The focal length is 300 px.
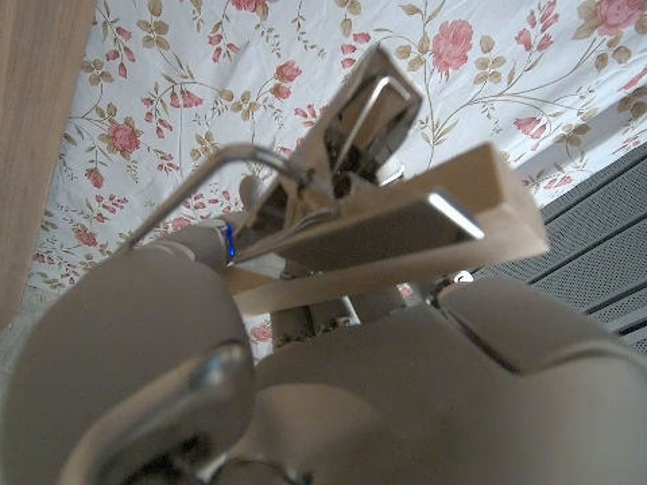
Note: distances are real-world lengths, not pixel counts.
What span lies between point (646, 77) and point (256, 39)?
2.020 feet

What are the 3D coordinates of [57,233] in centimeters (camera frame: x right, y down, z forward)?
(-65.5, -2.0, 68.3)

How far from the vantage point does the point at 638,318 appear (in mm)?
1056

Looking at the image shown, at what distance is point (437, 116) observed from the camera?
546 millimetres

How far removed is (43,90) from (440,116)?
0.62m

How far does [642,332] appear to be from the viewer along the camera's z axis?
1035 mm

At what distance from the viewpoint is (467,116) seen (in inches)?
21.45

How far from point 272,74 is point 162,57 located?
18.1 cm

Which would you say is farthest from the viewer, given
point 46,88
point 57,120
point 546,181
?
point 546,181

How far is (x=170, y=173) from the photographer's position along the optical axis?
0.60 metres

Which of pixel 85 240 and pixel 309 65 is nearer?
pixel 309 65

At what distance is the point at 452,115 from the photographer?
1.785ft

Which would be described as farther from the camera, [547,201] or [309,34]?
[547,201]

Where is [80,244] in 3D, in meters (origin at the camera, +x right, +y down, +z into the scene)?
(-0.617, 0.005, 0.708)

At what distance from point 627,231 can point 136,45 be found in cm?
157.9

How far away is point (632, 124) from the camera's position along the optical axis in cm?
55.5

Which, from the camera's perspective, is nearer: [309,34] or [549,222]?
[309,34]

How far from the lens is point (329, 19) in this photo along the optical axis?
455 mm

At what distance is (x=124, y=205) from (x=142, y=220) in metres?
0.05

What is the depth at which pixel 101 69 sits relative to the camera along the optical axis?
478 mm

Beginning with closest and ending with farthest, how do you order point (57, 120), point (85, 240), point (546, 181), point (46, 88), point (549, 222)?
point (46, 88), point (57, 120), point (546, 181), point (85, 240), point (549, 222)

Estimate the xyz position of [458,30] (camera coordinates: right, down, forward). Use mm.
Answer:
(198, -289, 471)

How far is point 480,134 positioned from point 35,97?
2.303 feet
